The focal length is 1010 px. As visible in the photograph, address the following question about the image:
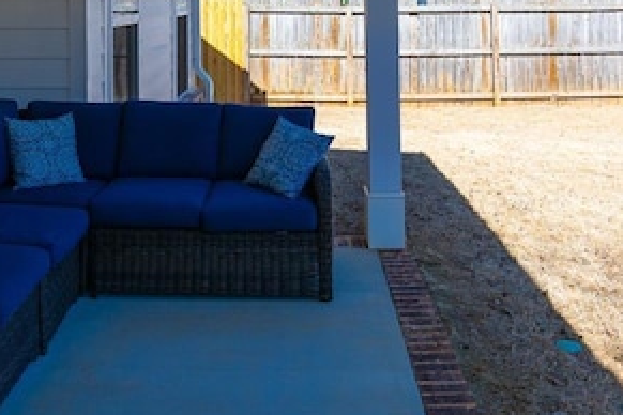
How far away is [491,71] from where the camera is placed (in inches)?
561

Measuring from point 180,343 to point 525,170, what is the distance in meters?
5.56

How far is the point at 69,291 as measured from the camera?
15.5ft

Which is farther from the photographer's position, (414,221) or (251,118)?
(414,221)

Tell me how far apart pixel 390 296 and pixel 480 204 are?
273 cm

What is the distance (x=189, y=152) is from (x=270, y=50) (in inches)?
347

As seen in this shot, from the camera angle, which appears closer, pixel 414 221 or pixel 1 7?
pixel 1 7

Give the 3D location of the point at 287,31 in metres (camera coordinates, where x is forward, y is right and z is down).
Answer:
(14.18, -0.34, -2.47)

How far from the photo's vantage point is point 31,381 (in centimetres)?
384

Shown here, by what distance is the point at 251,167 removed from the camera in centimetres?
552

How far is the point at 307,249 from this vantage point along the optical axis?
16.5 ft

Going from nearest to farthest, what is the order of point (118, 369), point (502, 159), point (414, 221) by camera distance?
point (118, 369) < point (414, 221) < point (502, 159)

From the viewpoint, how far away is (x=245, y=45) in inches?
559

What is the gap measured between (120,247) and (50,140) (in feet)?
2.62

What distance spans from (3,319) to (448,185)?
5615 millimetres

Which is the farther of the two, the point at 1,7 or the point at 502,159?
the point at 502,159

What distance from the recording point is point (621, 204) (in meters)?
7.85

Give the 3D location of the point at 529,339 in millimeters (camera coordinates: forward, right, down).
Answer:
(4723, 957, 583)

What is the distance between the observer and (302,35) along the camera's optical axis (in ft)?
46.6

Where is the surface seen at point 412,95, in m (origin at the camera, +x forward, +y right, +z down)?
(14.19, 1.35, -1.55)

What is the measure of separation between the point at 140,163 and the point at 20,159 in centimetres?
69

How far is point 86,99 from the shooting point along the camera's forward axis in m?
6.03

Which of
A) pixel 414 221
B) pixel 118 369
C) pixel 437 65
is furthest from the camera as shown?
pixel 437 65
